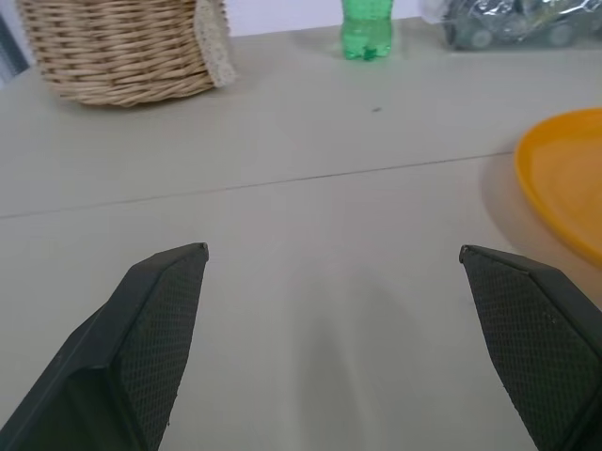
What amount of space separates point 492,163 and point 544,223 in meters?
0.066

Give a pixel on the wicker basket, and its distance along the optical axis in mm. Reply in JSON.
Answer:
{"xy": [123, 48], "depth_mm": 333}

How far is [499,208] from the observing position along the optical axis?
227 millimetres

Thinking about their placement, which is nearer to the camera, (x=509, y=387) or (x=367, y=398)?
(x=509, y=387)

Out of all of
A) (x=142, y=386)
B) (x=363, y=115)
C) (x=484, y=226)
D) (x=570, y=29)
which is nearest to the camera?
(x=142, y=386)

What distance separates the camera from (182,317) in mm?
81

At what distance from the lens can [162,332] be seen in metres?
0.070

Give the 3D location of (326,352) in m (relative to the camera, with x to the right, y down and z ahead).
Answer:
(0.011, 0.055, 0.160)

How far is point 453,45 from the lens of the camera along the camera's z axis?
1.435 ft

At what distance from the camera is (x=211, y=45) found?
0.356 meters

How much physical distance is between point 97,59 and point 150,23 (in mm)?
61

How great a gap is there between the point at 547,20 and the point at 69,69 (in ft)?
1.650

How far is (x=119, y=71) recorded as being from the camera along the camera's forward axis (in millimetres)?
346

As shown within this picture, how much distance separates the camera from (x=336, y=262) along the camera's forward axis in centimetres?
20.0

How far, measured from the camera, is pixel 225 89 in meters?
0.402

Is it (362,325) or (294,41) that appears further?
(294,41)

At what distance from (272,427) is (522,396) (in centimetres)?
9.2

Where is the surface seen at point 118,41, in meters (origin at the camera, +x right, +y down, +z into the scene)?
(-0.166, -0.166, 0.330)
